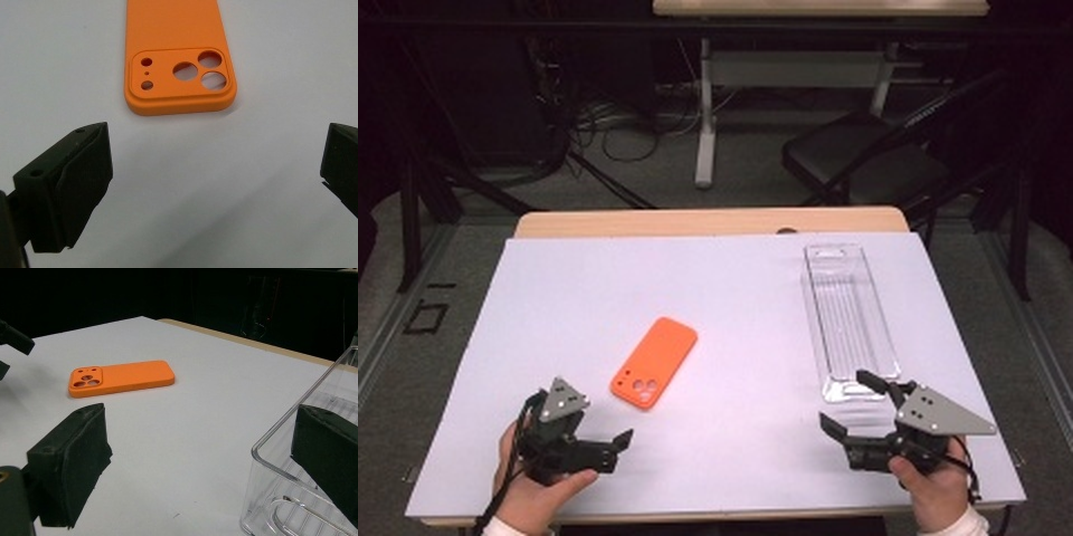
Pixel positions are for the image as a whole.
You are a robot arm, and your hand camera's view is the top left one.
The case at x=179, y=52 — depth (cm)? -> About 17.3cm.
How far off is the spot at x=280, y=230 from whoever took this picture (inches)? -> About 5.1in.
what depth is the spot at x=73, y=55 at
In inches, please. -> About 7.5in.
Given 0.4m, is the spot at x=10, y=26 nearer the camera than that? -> Yes.
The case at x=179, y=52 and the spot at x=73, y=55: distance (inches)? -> About 3.2in.
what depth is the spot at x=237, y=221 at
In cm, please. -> About 13.2cm.
